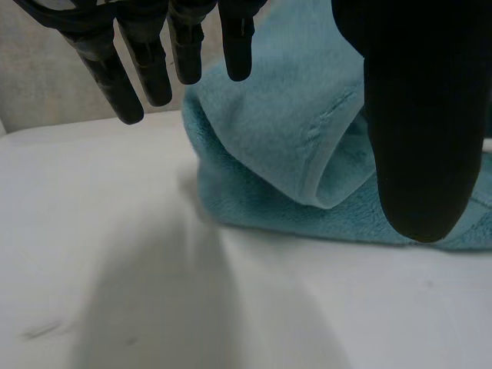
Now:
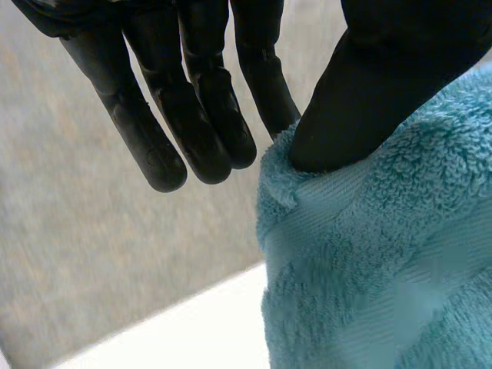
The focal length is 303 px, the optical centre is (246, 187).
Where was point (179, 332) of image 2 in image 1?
[160, 126]
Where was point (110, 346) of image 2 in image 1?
[92, 124]
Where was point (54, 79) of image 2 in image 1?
out of view
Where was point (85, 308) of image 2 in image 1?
[74, 83]
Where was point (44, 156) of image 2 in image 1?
out of view
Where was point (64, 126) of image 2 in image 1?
out of view
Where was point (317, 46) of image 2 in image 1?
out of view
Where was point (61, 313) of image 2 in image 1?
[50, 78]
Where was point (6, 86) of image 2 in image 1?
out of view
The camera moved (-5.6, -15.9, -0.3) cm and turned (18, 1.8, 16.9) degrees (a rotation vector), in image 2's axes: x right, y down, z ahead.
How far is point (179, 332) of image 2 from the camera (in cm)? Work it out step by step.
Match in image 1: (160, 126)
Lens distortion: small
Without the rotation = (160, 126) rotated by (-18, -1.8, -16.9) degrees = (150, 250)
Shift in y = 250 - 332 = -82 px
Pixels from centre = 250 - 187 = 63 px
Depth = (focal length · move down - pixels from centre · move ahead) / shift = (303 · (-15.9) - 63 · (-0.3)) / (-82) = (-4817.7 - (-18.9)) / (-82) = -4798.8 / (-82) = 58.5 cm
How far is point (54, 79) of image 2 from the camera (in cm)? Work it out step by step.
Match in image 1: out of view, so can't triangulate
Estimated depth ≈ 58.0 cm
